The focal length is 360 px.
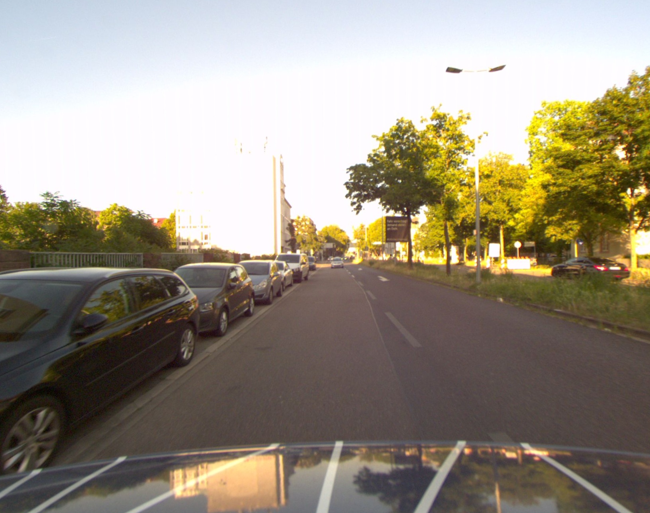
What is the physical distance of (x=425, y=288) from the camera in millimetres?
16385

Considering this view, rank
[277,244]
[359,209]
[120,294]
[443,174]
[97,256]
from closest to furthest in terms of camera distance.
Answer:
[120,294] < [97,256] < [443,174] < [359,209] < [277,244]

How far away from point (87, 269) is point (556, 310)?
12.7 m

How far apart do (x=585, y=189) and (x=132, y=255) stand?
28016 millimetres

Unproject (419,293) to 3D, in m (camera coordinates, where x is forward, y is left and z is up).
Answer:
(14.60, -3.89, -1.50)

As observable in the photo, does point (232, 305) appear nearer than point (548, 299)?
Yes

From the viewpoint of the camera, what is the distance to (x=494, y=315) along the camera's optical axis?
8967 millimetres

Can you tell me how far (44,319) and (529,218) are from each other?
41.4 m

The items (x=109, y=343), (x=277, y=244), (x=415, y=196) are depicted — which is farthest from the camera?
(x=277, y=244)

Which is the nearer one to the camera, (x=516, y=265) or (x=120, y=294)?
(x=120, y=294)

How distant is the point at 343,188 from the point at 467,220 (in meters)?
32.0

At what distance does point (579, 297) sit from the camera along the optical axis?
852 centimetres

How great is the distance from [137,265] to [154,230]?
67.2 feet

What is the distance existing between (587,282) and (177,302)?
972 centimetres

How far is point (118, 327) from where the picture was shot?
13.2 feet

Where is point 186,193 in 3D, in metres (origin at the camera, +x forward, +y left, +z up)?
(80.37, 30.01, 13.63)

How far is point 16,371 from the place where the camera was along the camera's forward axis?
2734 mm

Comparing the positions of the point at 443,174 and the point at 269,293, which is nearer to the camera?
the point at 269,293

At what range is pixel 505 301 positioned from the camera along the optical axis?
10422 mm

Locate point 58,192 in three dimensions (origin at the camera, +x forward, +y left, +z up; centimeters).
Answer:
(2738, 1946, 469)

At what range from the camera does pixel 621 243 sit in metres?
33.6

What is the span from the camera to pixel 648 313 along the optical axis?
6.95m

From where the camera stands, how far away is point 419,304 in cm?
1145
